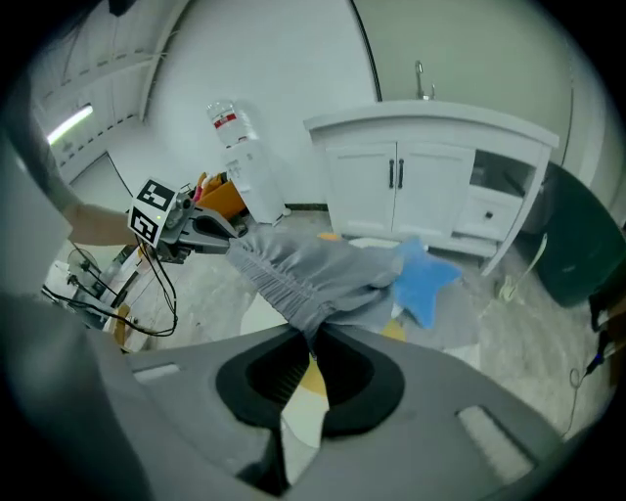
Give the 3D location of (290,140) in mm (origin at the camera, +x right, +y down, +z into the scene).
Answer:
(-179, -889, 1001)

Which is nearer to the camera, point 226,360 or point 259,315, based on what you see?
point 226,360

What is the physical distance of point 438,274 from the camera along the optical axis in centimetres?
36.7

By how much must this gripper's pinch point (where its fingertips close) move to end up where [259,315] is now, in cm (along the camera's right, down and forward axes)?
(-21.2, 20.1, 45.0)

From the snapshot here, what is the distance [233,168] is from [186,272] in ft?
4.081

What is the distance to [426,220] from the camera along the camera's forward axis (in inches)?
22.01

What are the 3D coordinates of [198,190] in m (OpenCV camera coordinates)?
(-1.429, -0.774, 1.481)

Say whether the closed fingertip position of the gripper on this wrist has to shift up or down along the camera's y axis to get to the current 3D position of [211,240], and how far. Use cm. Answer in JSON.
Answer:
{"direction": "up", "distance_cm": 7.4}

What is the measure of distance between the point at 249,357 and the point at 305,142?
127.3cm

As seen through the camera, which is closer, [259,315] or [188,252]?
[188,252]

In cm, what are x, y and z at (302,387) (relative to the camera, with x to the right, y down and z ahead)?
(-3.3, 40.3, 35.1)

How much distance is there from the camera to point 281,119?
89.2 cm

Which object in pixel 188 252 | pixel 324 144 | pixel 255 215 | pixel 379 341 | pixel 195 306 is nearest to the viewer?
pixel 379 341

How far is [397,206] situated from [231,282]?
1.222 m

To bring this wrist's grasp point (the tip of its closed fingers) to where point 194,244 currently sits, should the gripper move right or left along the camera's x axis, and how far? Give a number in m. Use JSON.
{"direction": "left", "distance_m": 0.184}

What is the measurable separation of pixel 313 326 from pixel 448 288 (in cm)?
55.8

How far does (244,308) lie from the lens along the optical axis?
0.877m

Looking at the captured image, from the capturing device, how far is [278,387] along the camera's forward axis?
0.226ft

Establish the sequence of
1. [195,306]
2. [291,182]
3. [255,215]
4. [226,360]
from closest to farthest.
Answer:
[226,360], [195,306], [291,182], [255,215]

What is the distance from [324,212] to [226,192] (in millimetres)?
1134

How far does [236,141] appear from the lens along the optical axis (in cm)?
100.4

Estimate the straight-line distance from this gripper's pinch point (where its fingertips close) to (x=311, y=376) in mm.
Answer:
408

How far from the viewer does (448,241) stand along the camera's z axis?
1.850 ft

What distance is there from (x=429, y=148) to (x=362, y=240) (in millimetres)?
497

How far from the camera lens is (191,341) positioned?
76.5 cm

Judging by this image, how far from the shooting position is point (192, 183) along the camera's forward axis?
2.191 meters
